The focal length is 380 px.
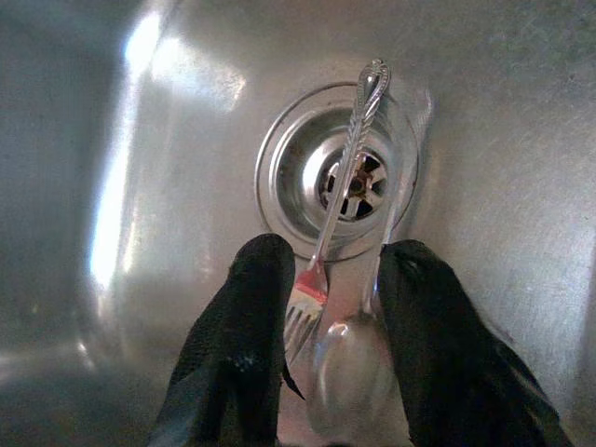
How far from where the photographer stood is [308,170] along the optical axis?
245 millimetres

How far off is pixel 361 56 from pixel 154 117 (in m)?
0.165

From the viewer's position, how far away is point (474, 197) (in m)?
0.172

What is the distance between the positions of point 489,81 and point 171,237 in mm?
217

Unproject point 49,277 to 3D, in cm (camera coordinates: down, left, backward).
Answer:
(3.6, 17.6, -26.3)

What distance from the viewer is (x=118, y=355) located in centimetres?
26.1

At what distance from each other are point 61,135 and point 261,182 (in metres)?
0.145

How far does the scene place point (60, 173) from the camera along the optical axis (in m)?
0.265

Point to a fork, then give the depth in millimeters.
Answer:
[326, 237], 222 millimeters

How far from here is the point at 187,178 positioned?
10.63 inches

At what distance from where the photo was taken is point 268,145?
0.252 metres

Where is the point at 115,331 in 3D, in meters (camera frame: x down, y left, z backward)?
(0.075, 0.133, -0.269)

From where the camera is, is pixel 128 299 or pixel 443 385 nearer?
pixel 443 385

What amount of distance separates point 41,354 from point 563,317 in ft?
0.960

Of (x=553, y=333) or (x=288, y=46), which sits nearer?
(x=553, y=333)

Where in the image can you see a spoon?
(348,368)

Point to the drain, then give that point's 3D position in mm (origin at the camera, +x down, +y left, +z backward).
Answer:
(372,181), at (-26, -41, -216)

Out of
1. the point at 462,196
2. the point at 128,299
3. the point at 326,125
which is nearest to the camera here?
the point at 462,196

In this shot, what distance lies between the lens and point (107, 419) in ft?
0.735

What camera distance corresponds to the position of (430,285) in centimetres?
7.5
